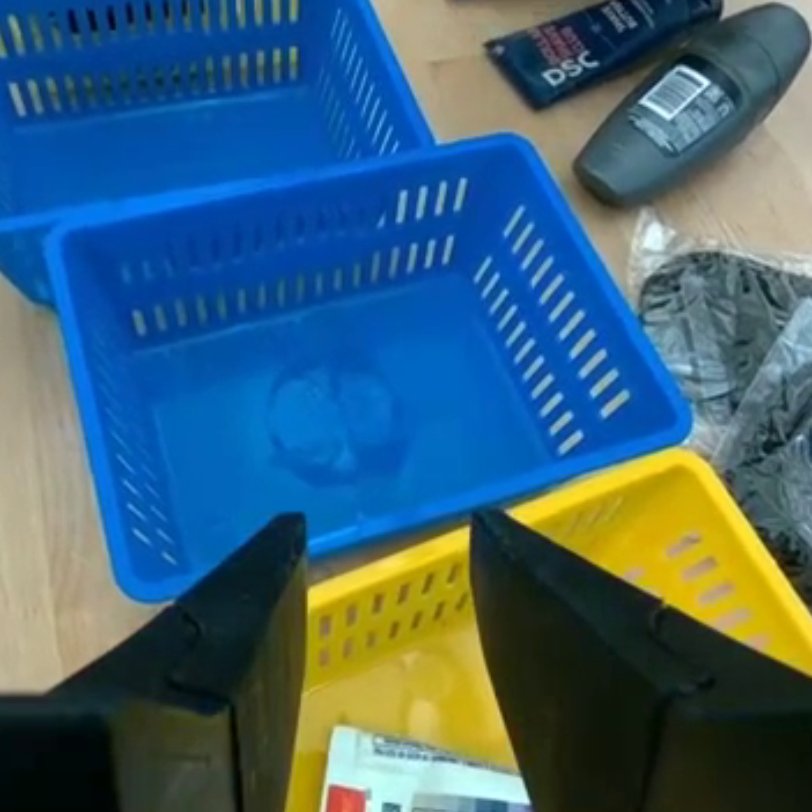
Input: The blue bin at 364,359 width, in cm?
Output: 15.1 cm
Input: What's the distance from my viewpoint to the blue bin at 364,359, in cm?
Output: 26.2 cm
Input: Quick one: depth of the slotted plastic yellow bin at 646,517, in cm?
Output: 20.3 cm
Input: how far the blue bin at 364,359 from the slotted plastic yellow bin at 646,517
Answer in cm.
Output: 10.5 cm
